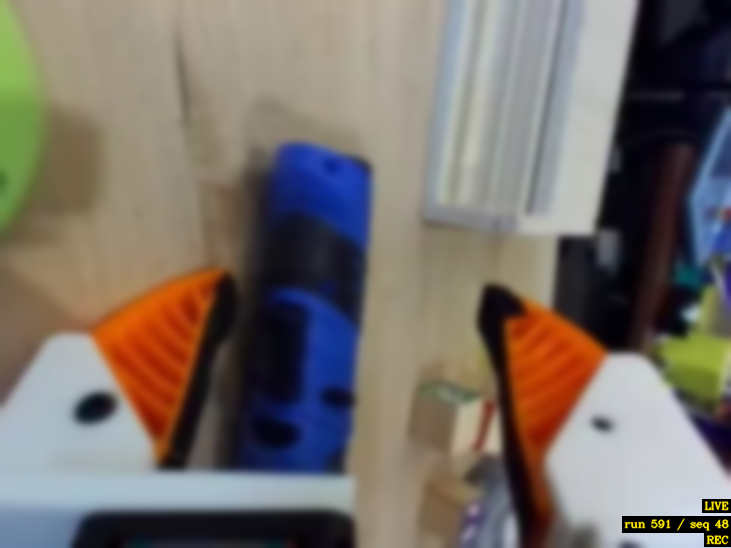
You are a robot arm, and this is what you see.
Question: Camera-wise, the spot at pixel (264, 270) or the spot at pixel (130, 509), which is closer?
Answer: the spot at pixel (130, 509)

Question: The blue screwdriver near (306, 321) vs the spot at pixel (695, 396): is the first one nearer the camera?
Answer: yes

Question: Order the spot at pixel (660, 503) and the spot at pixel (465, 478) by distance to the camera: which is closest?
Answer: the spot at pixel (660, 503)

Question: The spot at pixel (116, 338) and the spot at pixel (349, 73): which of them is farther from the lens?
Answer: the spot at pixel (349, 73)

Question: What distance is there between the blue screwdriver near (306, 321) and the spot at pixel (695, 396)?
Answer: roughly 1455 mm

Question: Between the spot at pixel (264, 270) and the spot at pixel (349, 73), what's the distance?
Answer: roughly 93 mm

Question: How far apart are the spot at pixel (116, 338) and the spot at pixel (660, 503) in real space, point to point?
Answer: roughly 149 mm

